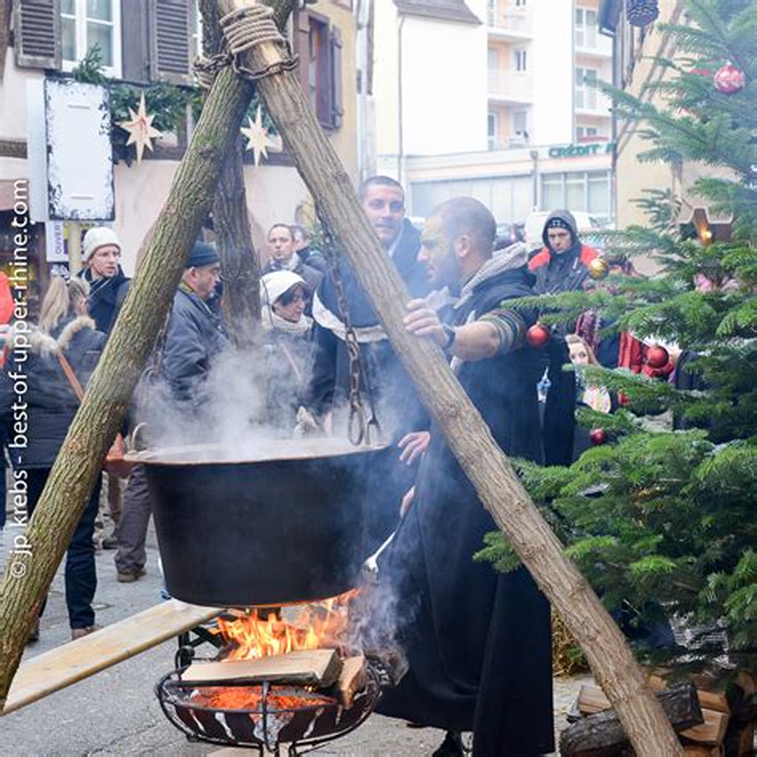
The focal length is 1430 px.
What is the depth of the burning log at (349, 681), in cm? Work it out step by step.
Endpoints: (354, 655), (347, 707)
Actual span ≈ 15.7 cm
Span in the image = sqrt((354 - 347)^2 + (707 - 655)^2) = 52 px
Distance from the camera = focal length * actual span / span in the image = 1430 * 15.7 / 52 = 431.8 cm
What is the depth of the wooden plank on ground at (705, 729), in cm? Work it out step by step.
Endpoints: (680, 732), (721, 741)
Actual span ≈ 13.2 cm
Span in the image = sqrt((721 - 680)^2 + (741 - 732)^2) = 42 px
Distance from the camera = focal length * actual span / span in the image = 1430 * 13.2 / 42 = 449.4 cm
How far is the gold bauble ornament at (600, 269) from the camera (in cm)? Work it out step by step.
Endpoints: (599, 256), (599, 279)
Actual span ≈ 7.5 cm
Span in the image = 279 - 256 = 23 px
Distance from the camera = focal length * actual span / span in the image = 1430 * 7.5 / 23 = 466.3 cm
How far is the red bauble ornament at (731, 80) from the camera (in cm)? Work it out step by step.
Endpoints: (728, 61), (728, 94)
Actual span ≈ 8.2 cm
Span in the image = 94 - 61 = 33 px
Distance from the camera = focal length * actual span / span in the image = 1430 * 8.2 / 33 = 355.3 cm
